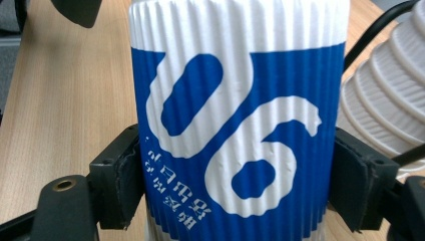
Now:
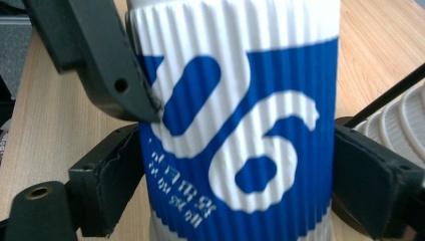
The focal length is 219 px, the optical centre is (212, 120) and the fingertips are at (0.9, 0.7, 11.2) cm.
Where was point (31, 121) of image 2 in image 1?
[20, 124]
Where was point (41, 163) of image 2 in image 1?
[29, 160]
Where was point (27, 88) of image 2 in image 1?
[15, 96]
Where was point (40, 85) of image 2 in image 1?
[28, 93]
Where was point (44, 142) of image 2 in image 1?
[32, 142]
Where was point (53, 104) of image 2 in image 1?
[40, 109]
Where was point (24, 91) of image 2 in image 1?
[13, 99]
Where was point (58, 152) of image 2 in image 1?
[45, 150]
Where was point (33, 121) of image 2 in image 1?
[21, 124]
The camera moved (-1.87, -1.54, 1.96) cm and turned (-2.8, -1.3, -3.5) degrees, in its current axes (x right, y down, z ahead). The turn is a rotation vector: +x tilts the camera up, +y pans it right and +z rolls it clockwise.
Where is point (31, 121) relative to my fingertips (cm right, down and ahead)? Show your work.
Same point in image 1: (20, 124)
Lens distortion: small
With the camera's turn undone = (20, 124) rotated by (2.8, 1.3, 3.5) degrees = (29, 102)
Shift in y = 102 - 121 = -19 px
Pixels from centre = 102 - 120 = -18 px
Depth = (focal length * move down - pixels from centre * move ahead) / shift = (219 * (-1.54) - (-18) * 1.96) / (-19) = (-337.26 - (-35.28)) / (-19) = -301.98 / (-19) = 15.9 cm
Right of the camera ≈ -13.3 cm
Down from the camera ≈ 0.1 cm
From the fingertips = (right, down, depth) - fingertips = (-13.3, 0.1, 15.9) - (0.9, 0.7, 11.2) = (-14.2, -0.6, 4.7) cm
Would closing now pinch that exact spot? no
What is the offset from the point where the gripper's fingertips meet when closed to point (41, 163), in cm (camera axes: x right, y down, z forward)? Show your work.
Same point in image 1: (29, 160)
Lens distortion: small
With the camera's turn undone = (29, 160) rotated by (2.8, 1.3, 3.5) degrees = (37, 138)
Shift in y = 138 - 163 = -25 px
Pixels from centre = 138 - 120 = 18 px
Depth = (focal length * move down - pixels from centre * move ahead) / shift = (219 * (-1.54) - 18 * 1.96) / (-25) = (-337.26 - 35.28) / (-25) = -372.54 / (-25) = 14.9 cm
Right of the camera ≈ -11.8 cm
Down from the camera ≈ 3.0 cm
From the fingertips = (right, down, depth) - fingertips = (-11.8, 3.0, 14.9) - (0.9, 0.7, 11.2) = (-12.7, 2.3, 3.7) cm
Would closing now pinch that exact spot? no
